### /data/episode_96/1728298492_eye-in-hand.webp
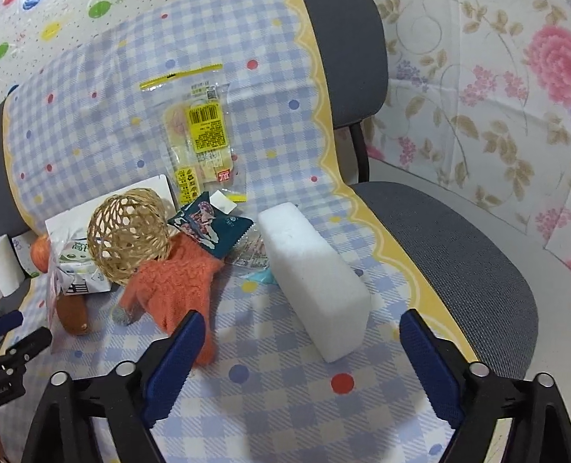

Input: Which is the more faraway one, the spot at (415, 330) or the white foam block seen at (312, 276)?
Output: white foam block seen at (312, 276)
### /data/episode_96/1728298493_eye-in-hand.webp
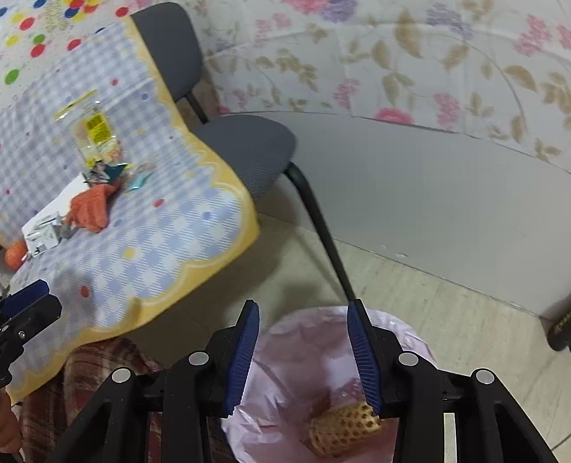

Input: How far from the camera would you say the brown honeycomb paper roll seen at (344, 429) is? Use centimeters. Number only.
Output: 32.4
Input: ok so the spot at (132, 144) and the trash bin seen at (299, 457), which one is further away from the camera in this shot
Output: spot at (132, 144)
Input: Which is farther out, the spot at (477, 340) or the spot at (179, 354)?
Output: spot at (179, 354)
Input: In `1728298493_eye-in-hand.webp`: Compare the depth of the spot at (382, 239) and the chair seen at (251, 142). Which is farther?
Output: spot at (382, 239)
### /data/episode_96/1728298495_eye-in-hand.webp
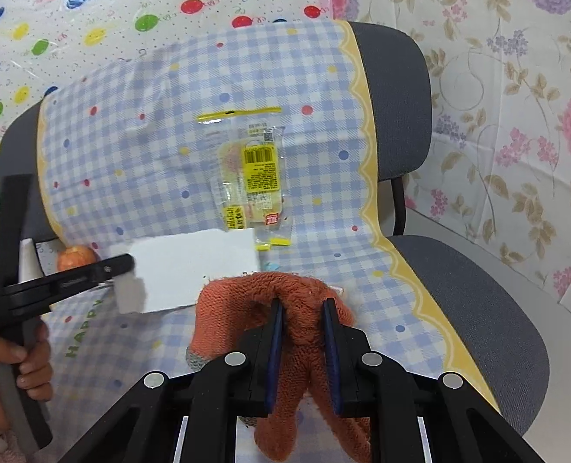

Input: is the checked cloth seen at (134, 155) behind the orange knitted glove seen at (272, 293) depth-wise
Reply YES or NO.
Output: YES
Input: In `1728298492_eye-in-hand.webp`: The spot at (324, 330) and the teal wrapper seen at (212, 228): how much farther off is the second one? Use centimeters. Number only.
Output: 10.9
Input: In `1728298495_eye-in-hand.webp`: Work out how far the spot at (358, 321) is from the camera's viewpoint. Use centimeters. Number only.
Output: 25.5
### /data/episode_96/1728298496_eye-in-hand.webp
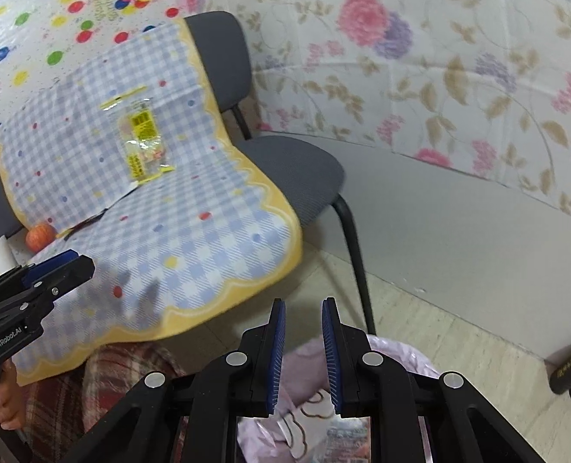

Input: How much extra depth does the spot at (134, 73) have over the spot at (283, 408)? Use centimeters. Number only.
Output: 10.4
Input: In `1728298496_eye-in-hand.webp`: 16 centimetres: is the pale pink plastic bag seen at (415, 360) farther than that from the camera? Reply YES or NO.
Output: YES
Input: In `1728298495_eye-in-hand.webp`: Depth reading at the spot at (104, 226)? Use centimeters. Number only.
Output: 37.5
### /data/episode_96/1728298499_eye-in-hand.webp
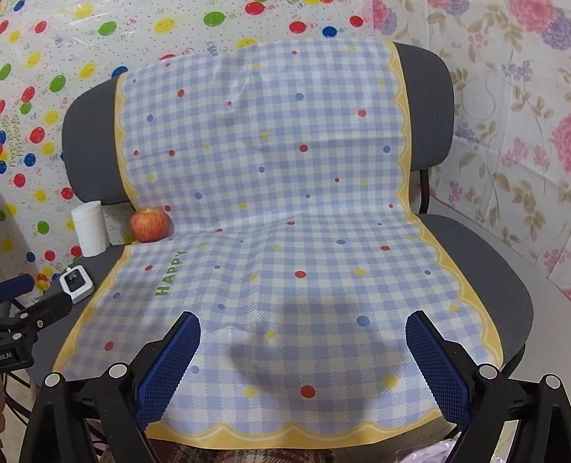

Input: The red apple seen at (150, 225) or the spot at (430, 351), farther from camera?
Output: red apple seen at (150, 225)
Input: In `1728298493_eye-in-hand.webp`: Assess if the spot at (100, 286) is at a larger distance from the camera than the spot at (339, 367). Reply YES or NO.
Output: NO
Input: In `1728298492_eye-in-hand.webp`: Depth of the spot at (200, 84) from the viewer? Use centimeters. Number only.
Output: 30.7
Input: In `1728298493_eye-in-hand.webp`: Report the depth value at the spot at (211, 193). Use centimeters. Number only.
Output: 28.7
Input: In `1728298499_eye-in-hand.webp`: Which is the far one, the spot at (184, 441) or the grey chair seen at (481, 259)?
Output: grey chair seen at (481, 259)
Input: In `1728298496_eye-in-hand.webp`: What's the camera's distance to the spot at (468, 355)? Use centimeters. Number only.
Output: 50.0
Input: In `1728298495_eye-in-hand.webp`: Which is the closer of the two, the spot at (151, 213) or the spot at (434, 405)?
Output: spot at (434, 405)
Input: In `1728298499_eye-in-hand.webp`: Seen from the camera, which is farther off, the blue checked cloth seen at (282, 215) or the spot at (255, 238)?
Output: blue checked cloth seen at (282, 215)
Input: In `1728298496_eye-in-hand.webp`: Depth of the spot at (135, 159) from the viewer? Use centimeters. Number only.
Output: 50.7
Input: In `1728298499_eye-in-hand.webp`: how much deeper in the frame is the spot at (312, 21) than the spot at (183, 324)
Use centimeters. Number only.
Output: 46.4
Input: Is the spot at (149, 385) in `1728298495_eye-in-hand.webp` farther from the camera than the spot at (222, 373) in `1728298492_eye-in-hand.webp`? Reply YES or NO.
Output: NO
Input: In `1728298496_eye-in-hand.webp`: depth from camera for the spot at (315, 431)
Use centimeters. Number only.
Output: 33.6
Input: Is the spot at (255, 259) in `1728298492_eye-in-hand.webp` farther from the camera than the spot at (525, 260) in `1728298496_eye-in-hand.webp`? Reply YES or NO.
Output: NO
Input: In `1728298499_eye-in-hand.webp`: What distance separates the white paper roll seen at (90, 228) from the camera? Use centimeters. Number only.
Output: 44.9
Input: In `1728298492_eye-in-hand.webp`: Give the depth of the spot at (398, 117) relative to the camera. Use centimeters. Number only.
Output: 45.0
